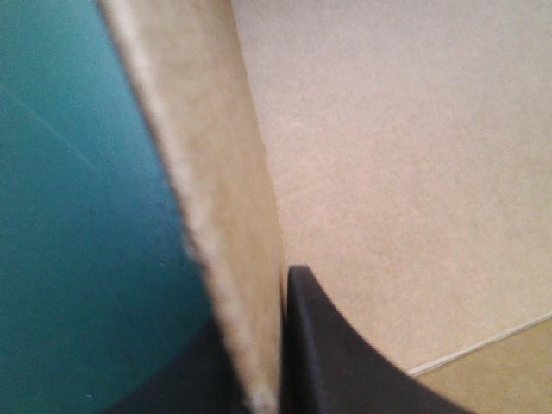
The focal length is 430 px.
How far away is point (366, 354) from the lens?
7.5 cm

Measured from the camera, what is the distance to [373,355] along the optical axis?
74 mm

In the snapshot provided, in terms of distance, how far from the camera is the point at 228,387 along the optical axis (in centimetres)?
6.4

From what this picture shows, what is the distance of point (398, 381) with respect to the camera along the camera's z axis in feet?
0.22

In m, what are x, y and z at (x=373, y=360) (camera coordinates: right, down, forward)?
(0.017, 0.030, 0.073)

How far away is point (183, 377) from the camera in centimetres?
6.8

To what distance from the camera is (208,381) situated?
66 mm

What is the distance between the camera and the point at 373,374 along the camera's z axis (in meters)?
0.07

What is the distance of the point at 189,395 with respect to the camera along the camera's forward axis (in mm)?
62

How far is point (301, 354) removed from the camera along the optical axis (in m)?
0.08
